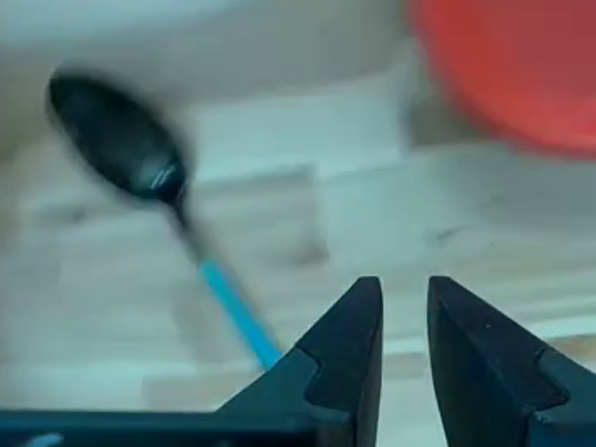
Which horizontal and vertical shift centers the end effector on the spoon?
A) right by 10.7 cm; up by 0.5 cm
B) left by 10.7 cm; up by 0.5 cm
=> B
